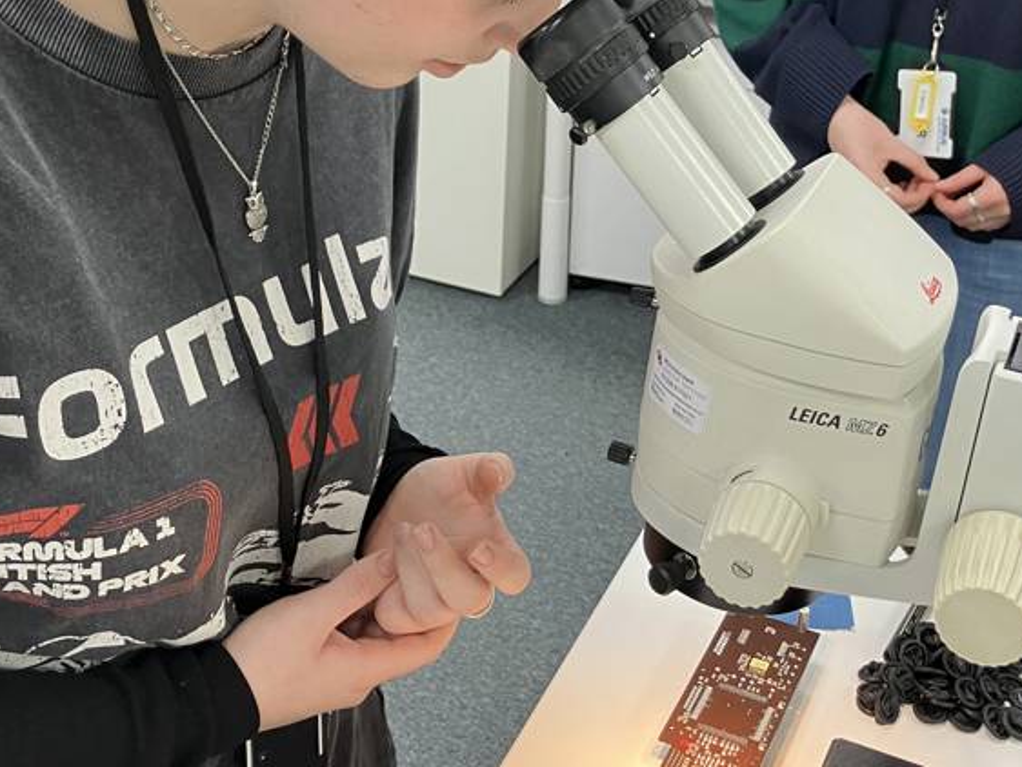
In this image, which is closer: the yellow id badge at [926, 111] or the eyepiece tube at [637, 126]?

The eyepiece tube, it seems.

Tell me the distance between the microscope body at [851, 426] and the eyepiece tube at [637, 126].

My estimate is 177 mm.

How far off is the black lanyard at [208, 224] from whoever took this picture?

Approximately 1089 mm.

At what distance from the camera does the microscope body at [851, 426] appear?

The camera is 1005 mm from the microscope body at [851, 426].

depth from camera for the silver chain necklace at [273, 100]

Maybe 1147 mm.

